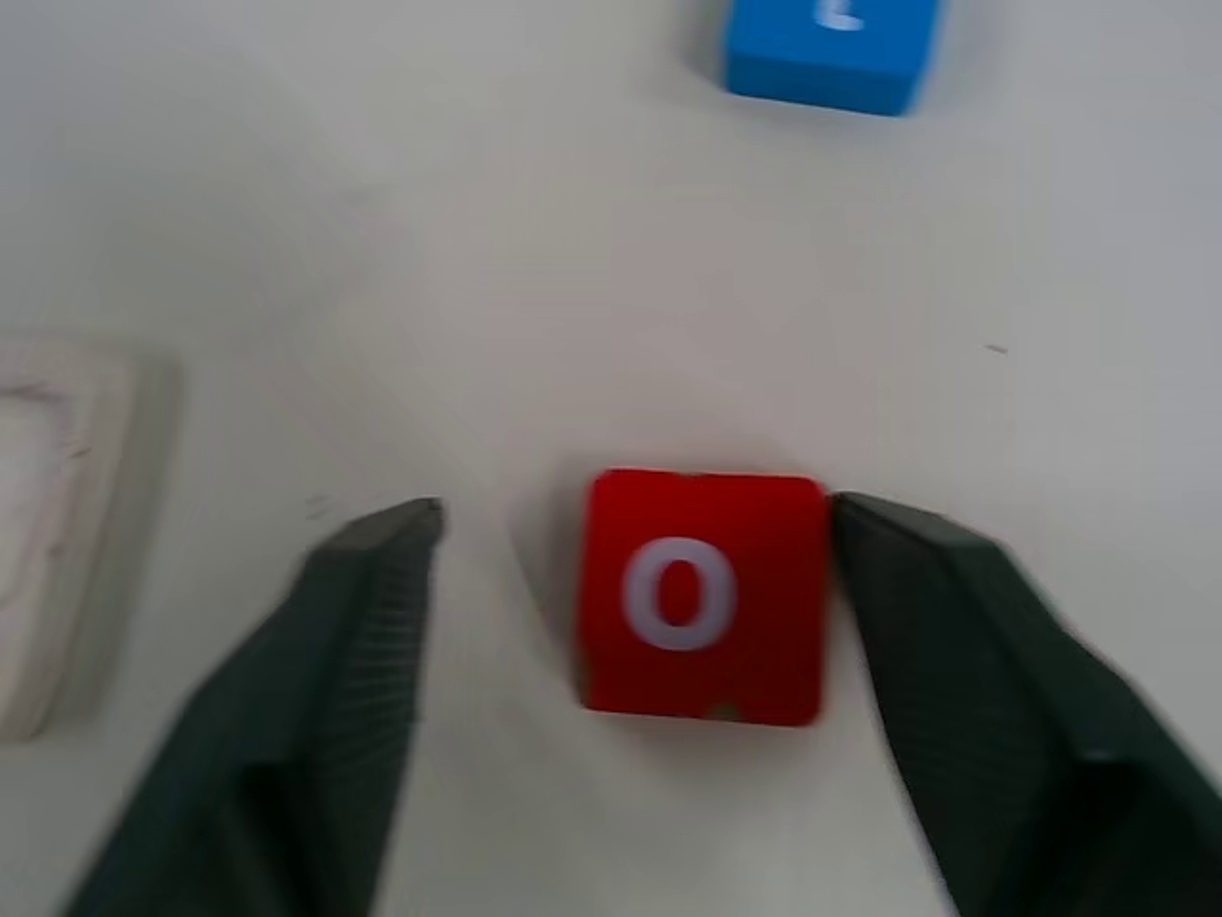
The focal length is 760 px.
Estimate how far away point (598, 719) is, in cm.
11.2
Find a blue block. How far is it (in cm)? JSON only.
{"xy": [854, 56], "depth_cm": 12.0}
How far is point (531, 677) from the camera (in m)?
0.11
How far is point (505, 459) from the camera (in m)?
0.12
